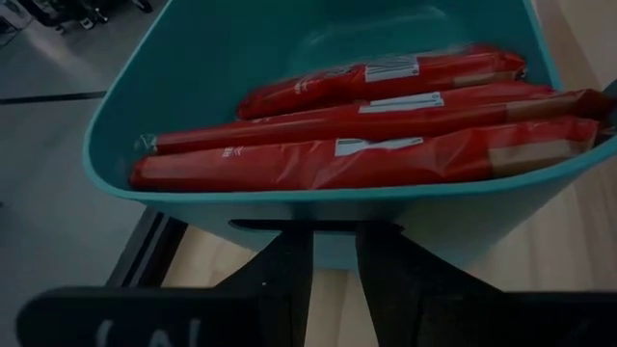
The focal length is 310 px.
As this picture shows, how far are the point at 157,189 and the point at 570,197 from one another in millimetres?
204

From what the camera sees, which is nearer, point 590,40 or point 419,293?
point 419,293

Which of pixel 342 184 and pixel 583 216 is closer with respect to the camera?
pixel 342 184

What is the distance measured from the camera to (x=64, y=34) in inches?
120.21

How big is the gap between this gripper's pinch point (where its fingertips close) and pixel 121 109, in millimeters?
109

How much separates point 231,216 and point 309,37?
22.7 cm

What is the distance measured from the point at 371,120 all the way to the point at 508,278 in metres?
0.12

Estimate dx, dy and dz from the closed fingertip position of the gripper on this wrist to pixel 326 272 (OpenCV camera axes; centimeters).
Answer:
(-0.1, 3.8, 7.7)

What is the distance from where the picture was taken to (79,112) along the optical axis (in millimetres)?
2178

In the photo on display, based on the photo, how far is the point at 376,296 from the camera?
85 millimetres

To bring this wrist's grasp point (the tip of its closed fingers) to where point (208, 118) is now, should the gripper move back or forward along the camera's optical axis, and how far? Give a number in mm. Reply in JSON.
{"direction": "forward", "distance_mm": 76}

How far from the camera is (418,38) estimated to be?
9.54 inches

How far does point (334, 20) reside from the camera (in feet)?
0.90

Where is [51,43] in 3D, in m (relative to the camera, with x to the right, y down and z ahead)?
(-2.514, -1.289, 2.997)

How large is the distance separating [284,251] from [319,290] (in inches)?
4.64

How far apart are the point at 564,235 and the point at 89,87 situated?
2824mm

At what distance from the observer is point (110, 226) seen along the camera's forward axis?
151.5 centimetres

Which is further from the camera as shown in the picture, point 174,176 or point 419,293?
point 174,176

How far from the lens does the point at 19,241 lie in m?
1.63

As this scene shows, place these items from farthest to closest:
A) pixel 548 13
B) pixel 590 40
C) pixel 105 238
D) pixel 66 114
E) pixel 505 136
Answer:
pixel 66 114
pixel 105 238
pixel 548 13
pixel 590 40
pixel 505 136

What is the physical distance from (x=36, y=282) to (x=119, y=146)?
185.2 centimetres

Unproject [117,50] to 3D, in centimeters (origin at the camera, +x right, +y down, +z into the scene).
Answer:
(-155.1, -101.1, 247.7)

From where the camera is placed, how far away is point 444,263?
0.07m

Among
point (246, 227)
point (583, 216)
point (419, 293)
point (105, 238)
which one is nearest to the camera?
point (419, 293)

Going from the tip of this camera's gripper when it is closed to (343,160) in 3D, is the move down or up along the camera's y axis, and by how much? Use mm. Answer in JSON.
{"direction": "up", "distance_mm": 24}

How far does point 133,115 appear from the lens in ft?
0.46

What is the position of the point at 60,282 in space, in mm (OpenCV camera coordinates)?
(-1142, 485, 1408)
